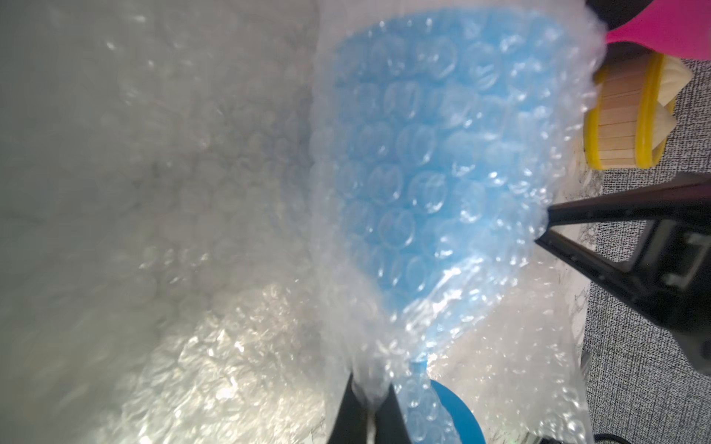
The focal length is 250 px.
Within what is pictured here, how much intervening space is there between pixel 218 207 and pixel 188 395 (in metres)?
0.078

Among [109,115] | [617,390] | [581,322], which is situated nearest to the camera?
[109,115]

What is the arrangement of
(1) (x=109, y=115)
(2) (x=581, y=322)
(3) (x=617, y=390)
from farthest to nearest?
1. (3) (x=617, y=390)
2. (2) (x=581, y=322)
3. (1) (x=109, y=115)

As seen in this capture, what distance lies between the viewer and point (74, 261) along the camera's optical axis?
0.268ft

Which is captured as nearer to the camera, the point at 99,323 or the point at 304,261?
the point at 99,323

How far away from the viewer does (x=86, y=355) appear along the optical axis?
0.285 feet

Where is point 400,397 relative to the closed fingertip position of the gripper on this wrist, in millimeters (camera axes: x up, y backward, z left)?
(-3, 13, -12)

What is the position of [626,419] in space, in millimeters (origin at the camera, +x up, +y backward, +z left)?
(-410, -561, -595)

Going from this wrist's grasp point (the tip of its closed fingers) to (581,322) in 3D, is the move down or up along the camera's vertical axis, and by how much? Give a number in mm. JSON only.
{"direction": "down", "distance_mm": 128}

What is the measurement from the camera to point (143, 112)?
8.6 centimetres

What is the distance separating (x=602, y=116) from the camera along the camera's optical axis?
326 mm

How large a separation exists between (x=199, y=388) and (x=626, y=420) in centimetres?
87.8

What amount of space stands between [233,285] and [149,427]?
60 millimetres

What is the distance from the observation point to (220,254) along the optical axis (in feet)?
0.349

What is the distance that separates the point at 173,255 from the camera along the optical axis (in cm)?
9.7

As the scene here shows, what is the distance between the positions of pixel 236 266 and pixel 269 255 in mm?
15

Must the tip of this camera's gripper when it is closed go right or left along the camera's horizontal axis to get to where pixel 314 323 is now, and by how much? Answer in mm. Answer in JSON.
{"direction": "left", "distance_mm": 27}

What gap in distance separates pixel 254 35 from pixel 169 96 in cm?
4.1

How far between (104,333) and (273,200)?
0.244ft

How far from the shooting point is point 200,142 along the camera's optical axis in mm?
96

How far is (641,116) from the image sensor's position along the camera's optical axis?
0.980 ft

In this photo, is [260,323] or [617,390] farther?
[617,390]

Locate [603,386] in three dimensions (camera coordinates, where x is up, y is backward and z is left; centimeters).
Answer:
(-35.3, -58.1, -56.1)

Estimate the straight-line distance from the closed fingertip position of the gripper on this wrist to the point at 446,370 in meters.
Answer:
0.168

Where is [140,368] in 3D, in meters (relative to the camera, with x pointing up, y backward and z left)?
(-0.052, -0.096, 0.087)

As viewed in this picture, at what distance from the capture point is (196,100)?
0.094 metres

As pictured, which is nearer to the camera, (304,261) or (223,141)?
(223,141)
